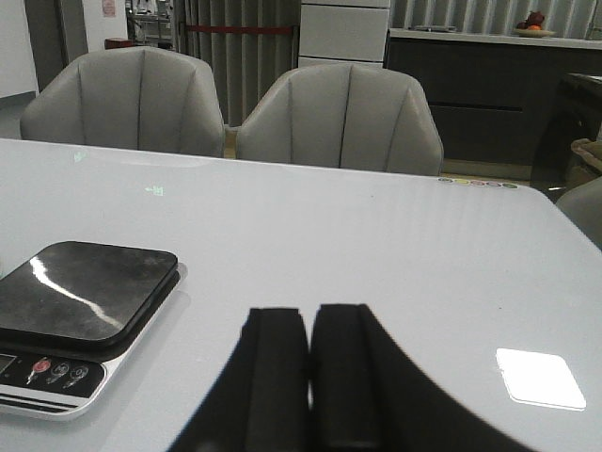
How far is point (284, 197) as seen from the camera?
72.7cm

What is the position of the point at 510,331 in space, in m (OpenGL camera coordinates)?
(0.199, -0.110, -0.439)

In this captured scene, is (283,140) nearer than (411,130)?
No

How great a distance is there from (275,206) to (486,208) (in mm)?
328

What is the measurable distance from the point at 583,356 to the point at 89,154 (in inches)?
32.59

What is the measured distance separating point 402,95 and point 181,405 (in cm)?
91.9

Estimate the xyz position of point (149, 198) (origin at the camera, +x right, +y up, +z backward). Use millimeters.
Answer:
(-224, 25, -696)

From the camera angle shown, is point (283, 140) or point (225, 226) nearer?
point (225, 226)

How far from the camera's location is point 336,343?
11.8cm

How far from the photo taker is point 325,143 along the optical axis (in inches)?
45.55

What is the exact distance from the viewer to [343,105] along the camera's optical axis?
115.1cm

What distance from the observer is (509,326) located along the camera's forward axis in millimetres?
447

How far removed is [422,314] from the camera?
45.7 cm

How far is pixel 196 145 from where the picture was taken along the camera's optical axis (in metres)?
1.111

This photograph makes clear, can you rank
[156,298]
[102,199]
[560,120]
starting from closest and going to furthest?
[156,298], [102,199], [560,120]

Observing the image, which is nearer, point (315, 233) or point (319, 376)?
point (319, 376)

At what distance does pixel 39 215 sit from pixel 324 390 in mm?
628

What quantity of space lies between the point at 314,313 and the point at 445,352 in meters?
0.122

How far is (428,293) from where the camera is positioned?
1.615 feet

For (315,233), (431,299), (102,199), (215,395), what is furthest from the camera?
(102,199)

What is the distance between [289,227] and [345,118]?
0.597m

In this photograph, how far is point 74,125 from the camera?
45.41 inches

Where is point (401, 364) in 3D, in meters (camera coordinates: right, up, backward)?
(0.023, -0.033, -0.103)
